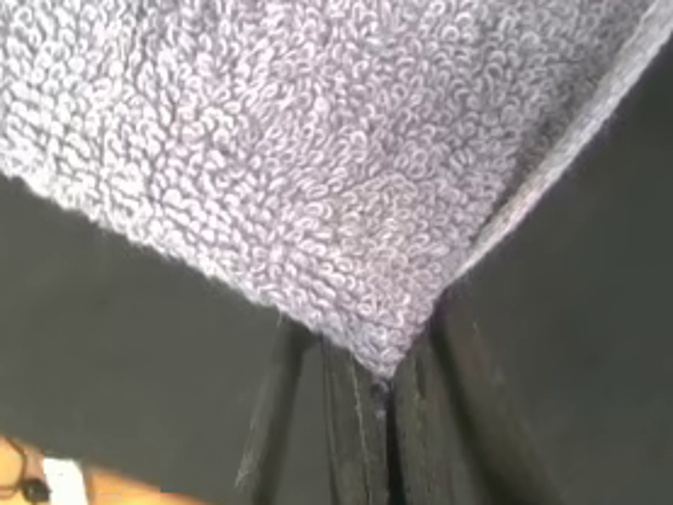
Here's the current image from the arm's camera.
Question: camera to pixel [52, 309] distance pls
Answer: Close to 0.193 m.

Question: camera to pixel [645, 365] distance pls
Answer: Close to 0.202 m.

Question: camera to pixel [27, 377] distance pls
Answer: Close to 0.205 m.

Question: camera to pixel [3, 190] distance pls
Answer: Close to 0.175 m.

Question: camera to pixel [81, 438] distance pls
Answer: Close to 0.218 m.

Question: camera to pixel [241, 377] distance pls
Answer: Close to 0.205 m.

